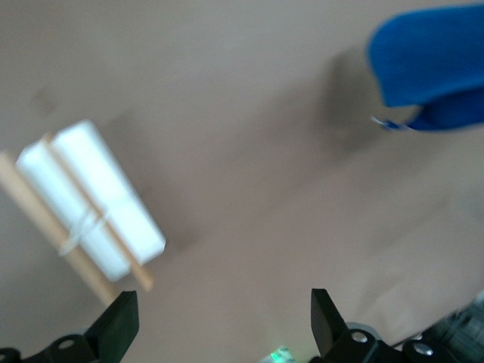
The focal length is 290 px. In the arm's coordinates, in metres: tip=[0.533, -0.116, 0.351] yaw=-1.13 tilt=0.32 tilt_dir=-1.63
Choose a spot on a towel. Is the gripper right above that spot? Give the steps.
Towel: at (426, 53)
Where the gripper would land: (180, 174)
Offset right in the picture ~ 0.305 m
Offset up in the picture ~ 0.170 m
Picture right, in the arm's axes = (cos(yaw), sin(yaw)) = (cos(-1.13), sin(-1.13)) = (0.427, -0.904)
Picture up, in the arm's axes = (-sin(yaw), cos(yaw)) = (0.904, 0.427)
Move = offset right * picture right + offset up * picture up = 0.305 * (0.427, -0.904) + 0.170 * (0.904, 0.427) = (0.284, -0.203) m
Goal = tip + move = (0.533, -0.116) + (0.284, -0.203) = (0.817, -0.319) m
Length of the move = sqrt(0.284**2 + (-0.203)**2) = 0.349 m
Lined up (within 0.02 m)? 0.349 >= 0.02, so no
